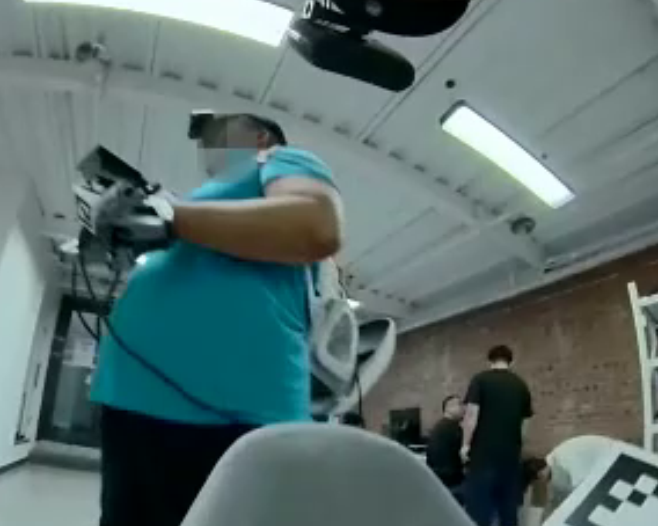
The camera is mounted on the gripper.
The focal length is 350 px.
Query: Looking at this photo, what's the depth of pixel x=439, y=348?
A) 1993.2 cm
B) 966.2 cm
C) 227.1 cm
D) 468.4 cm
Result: D) 468.4 cm
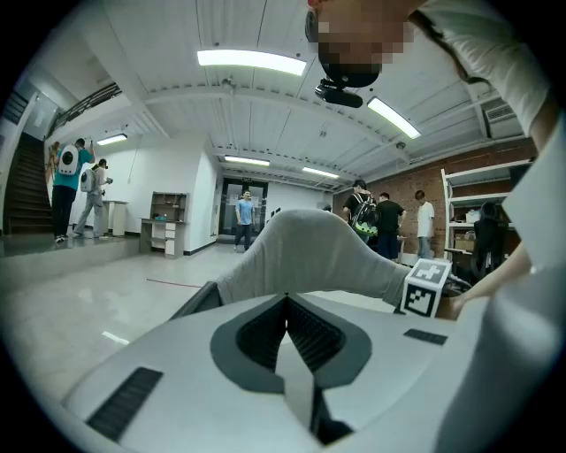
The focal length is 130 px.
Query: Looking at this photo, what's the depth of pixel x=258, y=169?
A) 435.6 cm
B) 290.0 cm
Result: A) 435.6 cm
